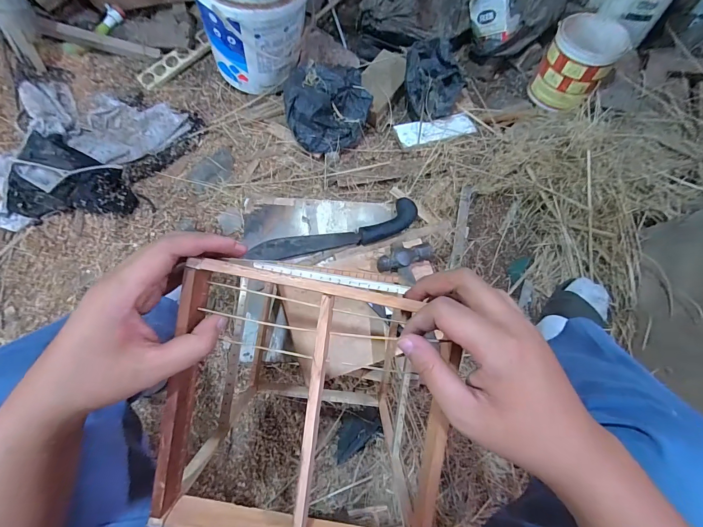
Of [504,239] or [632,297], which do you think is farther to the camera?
[504,239]

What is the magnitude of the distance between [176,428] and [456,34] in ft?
4.011

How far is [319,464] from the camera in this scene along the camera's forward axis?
66.8cm

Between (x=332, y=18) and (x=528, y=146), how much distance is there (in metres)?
0.794

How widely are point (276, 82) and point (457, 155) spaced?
1.873 ft

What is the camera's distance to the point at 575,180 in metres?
0.794

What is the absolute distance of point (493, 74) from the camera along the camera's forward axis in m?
1.057

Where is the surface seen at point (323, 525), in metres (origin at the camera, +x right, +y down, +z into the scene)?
(-0.023, 0.220, 0.282)

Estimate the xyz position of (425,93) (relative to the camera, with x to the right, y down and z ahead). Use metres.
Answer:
(0.211, -0.483, 0.949)

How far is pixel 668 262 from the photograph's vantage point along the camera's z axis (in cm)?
67.1

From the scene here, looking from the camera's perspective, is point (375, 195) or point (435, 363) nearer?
point (435, 363)

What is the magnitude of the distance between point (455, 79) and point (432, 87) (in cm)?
7.3

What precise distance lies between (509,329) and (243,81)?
1053 millimetres

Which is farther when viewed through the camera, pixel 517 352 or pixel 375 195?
pixel 375 195

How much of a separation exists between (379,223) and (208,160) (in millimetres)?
554

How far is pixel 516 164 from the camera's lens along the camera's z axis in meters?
0.876

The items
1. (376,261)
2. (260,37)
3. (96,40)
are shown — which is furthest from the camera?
(96,40)

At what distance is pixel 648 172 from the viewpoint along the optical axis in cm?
78.7

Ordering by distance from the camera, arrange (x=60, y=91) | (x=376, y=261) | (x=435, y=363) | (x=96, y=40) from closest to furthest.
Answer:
(x=435, y=363), (x=376, y=261), (x=60, y=91), (x=96, y=40)

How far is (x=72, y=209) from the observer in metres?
0.821

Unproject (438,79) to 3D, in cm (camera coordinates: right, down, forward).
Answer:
(24.9, -53.0, 96.2)

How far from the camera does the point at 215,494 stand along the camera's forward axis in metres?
0.669

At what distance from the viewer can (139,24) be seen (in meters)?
1.051
